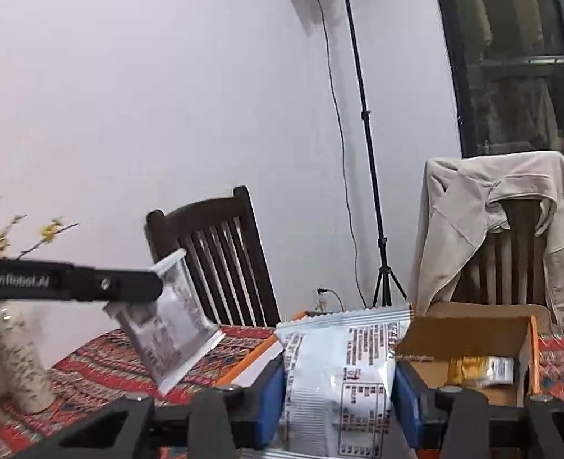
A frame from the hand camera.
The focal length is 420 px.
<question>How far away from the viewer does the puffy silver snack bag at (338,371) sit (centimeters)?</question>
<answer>12.5 centimeters</answer>
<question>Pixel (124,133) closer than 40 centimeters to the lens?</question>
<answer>no</answer>
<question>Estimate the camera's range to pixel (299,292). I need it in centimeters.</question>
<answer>155.9 centimeters</answer>
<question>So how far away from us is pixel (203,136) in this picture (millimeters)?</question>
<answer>1166 millimeters</answer>
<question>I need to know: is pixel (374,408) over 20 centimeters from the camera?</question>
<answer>no</answer>
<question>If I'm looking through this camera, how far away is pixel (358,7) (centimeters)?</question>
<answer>167.7 centimeters</answer>
